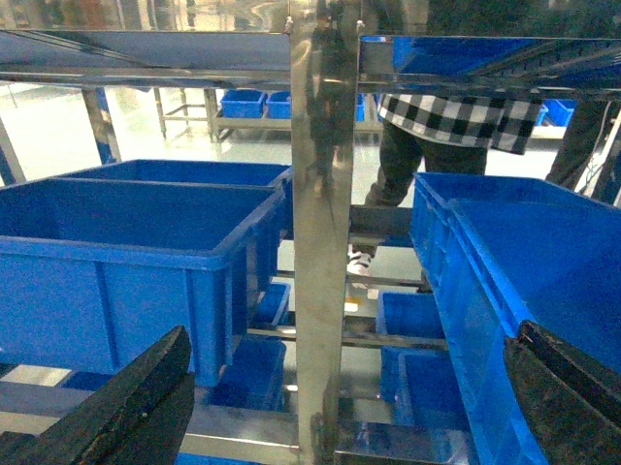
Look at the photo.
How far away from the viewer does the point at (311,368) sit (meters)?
Relative to the camera, the point at (311,368) sits at a depth of 0.334 meters.

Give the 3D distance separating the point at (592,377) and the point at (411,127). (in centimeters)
Taking depth into account, the point at (592,377) and the point at (411,127) are 113.2 centimeters apart.

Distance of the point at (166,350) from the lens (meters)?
The point at (166,350) lies at roughly 0.086 meters from the camera.

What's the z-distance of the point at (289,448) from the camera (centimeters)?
The camera sees the point at (289,448) at a depth of 39.9 centimeters.

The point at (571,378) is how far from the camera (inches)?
From the lens, the point at (571,378) is about 3.1 inches away.

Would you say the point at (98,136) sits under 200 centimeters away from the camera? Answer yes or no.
Yes

